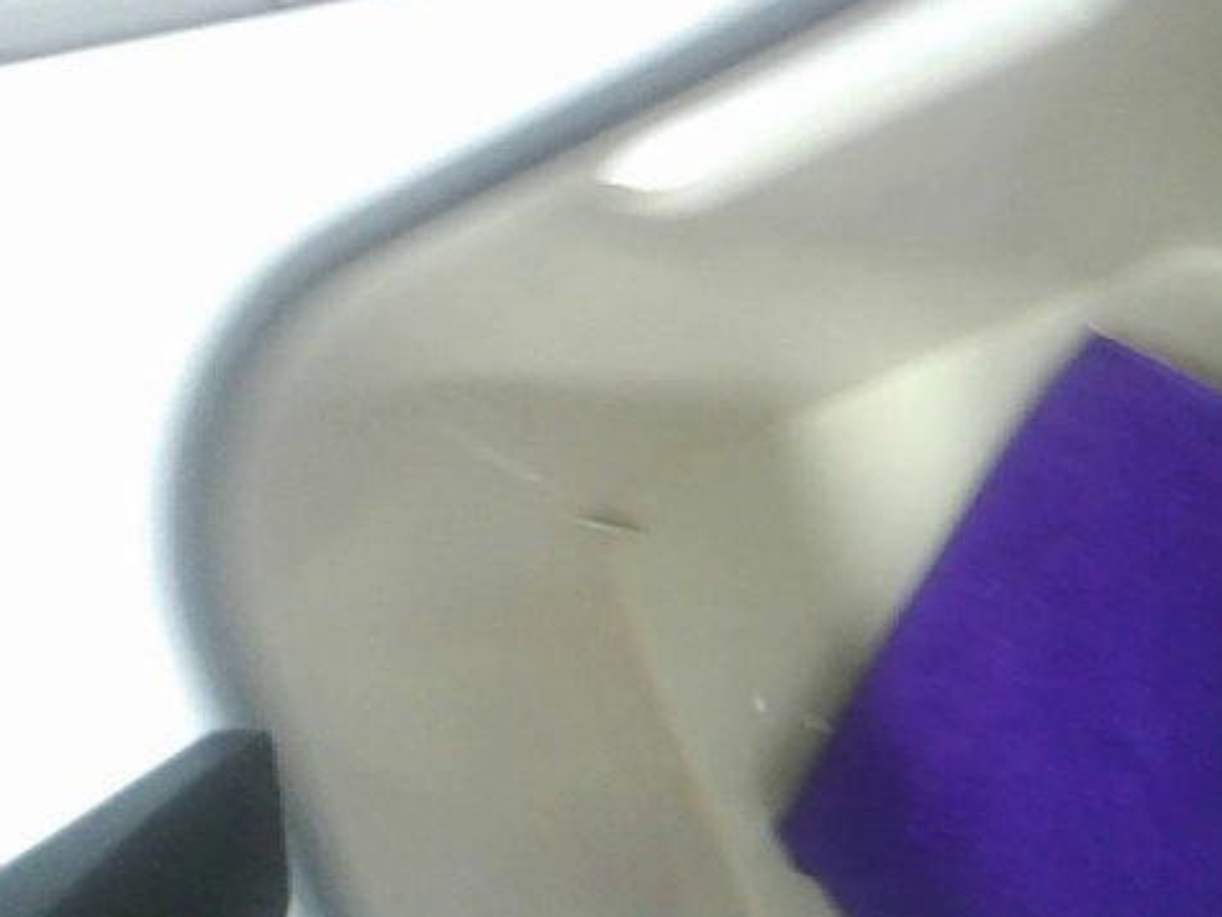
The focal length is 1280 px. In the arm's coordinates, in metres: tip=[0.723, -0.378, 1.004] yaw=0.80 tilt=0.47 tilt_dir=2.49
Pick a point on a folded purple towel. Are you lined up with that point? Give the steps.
Folded purple towel: pixel (1143, 730)
Spot straight below the gripper: (791, 680)
Offset right in the image ≈ 0.091 m
Offset up in the image ≈ -0.012 m
Image right, in the arm's axes = (cos(yaw), sin(yaw)) = (cos(0.80), sin(0.80)) = (0.697, 0.717)
Image up, in the arm's axes = (-sin(yaw), cos(yaw)) = (-0.717, 0.697)
Move = offset right × image right + offset up × image up = 0.091 × (0.697, 0.717) + (-0.012) × (-0.717, 0.697) = (0.072, 0.057) m
Goal = tip + move = (0.723, -0.378) + (0.072, 0.057) = (0.795, -0.321) m
Length of the move = √(0.072² + 0.057²) = 0.092 m
Lined up (within 0.02 m)? 0.092 ≥ 0.02, so no
